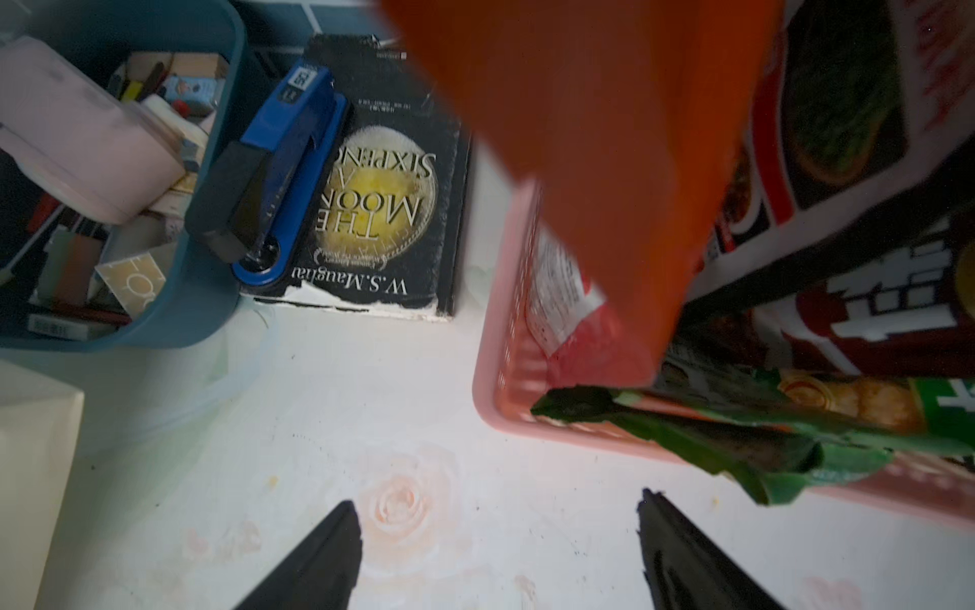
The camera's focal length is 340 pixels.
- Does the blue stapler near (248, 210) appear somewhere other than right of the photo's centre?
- Yes.
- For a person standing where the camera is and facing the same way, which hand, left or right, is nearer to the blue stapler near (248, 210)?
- Left.
